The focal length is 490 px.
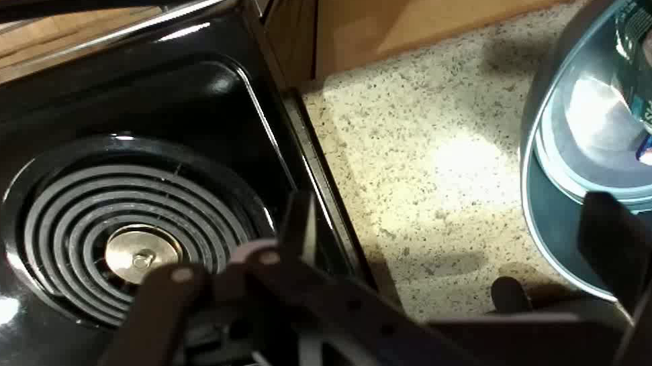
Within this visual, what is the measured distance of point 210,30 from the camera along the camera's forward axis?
1.122ft

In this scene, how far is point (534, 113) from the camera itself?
0.307 meters

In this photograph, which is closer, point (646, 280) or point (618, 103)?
point (646, 280)

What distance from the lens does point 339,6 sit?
0.801 metres

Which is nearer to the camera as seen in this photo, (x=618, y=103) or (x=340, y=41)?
(x=618, y=103)

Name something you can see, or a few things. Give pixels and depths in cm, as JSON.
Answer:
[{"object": "stove", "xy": [220, 94], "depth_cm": 36.8}]

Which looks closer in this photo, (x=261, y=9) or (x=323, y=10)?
(x=261, y=9)

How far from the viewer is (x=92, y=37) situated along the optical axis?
36.6 centimetres

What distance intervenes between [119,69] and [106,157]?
0.076 metres

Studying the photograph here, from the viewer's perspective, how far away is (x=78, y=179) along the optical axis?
1.315ft

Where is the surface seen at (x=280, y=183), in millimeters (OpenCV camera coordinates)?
(-37, 0, 410)

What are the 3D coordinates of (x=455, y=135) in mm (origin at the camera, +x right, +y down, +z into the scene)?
(121, -44, 449)

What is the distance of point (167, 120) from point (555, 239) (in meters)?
0.316

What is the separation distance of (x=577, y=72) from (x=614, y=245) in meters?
0.283

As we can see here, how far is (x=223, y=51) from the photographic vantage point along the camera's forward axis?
0.350 metres

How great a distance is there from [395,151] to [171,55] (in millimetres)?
212

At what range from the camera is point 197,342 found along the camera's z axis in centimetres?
11.0

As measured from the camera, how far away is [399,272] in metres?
0.536
